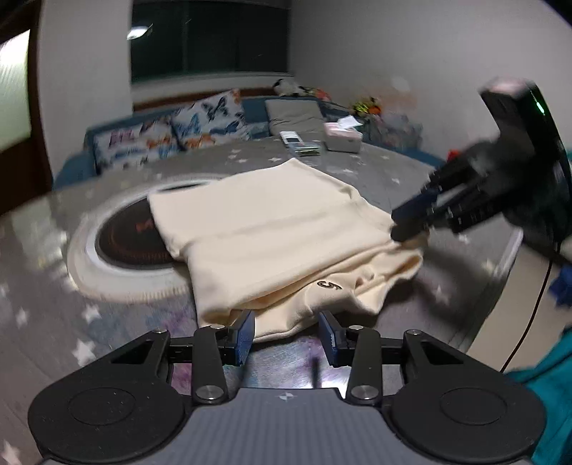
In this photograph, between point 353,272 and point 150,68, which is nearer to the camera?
point 353,272

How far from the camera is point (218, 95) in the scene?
5.983 ft

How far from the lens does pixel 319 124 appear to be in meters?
2.335

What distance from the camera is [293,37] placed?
257.5 centimetres

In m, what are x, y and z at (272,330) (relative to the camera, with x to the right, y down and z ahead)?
(-0.011, 0.055, 0.179)

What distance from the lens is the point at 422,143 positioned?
2009 millimetres

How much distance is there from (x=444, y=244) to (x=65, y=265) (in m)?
0.471

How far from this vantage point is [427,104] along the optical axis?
70.84 inches

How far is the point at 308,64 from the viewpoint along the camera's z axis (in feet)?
8.619

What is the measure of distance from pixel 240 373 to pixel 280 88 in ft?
8.956

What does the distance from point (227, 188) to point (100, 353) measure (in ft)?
0.984

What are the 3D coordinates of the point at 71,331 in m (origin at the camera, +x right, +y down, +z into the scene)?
(-0.189, 0.070, 0.167)

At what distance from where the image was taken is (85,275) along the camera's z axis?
0.229m

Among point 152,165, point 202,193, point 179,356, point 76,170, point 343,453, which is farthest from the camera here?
point 76,170

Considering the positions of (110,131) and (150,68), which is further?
(150,68)

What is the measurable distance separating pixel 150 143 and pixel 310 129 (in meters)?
1.418

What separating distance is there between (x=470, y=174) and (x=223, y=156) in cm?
49.8

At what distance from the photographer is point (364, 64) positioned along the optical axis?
208.5 centimetres

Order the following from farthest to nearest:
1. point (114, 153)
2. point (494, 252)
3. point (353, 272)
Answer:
point (114, 153)
point (494, 252)
point (353, 272)

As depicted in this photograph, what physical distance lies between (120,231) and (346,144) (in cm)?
52.9

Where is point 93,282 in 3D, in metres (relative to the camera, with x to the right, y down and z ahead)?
(-0.203, 0.033, 0.222)

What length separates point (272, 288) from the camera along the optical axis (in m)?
0.196

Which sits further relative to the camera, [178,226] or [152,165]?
[152,165]
